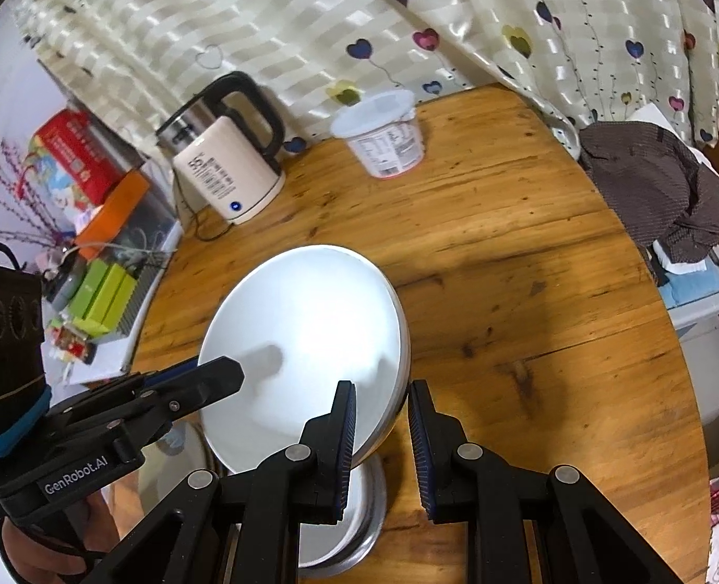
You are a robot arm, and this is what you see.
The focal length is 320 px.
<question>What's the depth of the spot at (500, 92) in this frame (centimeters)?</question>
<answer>43.5cm</answer>
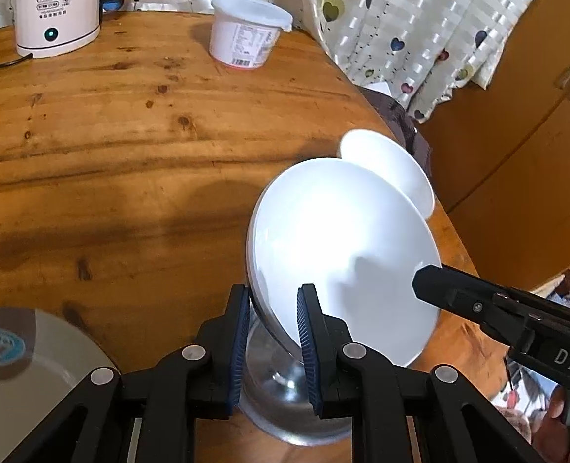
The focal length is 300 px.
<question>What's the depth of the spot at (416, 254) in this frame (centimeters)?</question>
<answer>16.7cm</answer>
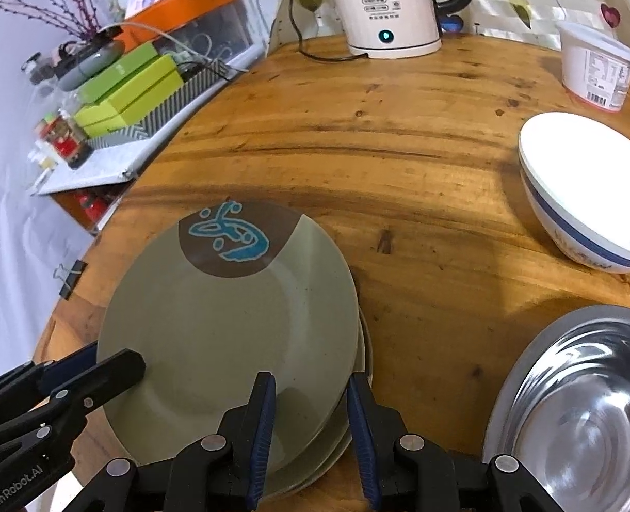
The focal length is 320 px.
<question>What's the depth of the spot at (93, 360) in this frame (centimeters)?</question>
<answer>14.7cm</answer>
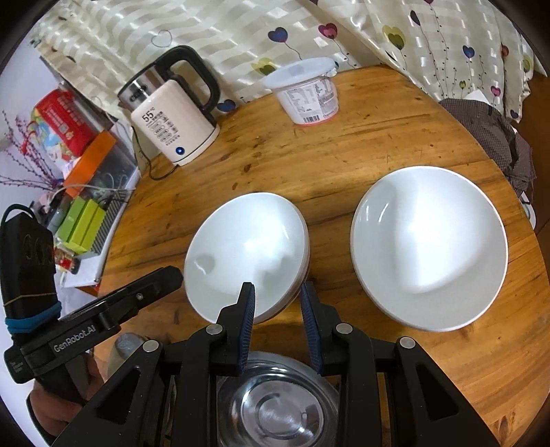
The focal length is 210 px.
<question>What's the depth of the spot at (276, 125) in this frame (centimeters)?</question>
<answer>34.6cm</answer>
